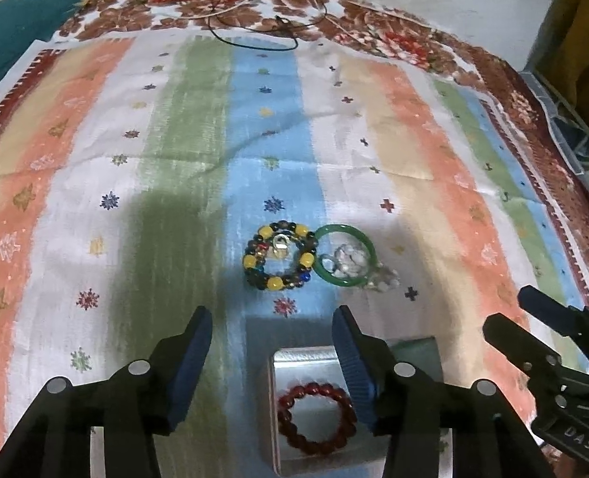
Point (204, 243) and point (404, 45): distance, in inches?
31.8 in.
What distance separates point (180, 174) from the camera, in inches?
12.3 in.
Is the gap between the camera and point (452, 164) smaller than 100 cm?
Yes.
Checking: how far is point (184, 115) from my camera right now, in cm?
36.3 cm.
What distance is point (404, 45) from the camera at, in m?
0.675 m.
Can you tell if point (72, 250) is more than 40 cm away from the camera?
No.
